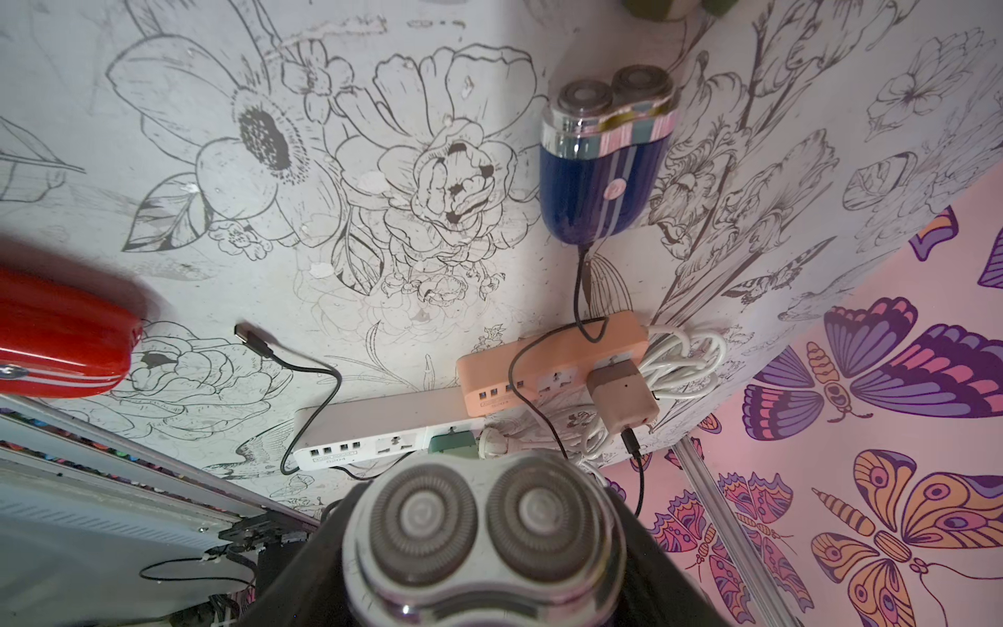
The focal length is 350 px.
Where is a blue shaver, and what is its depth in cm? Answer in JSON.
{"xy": [607, 127], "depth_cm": 13.4}
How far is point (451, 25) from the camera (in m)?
0.125
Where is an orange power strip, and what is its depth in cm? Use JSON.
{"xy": [559, 362], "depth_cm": 28.1}
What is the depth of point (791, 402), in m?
0.551
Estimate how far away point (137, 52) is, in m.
0.109
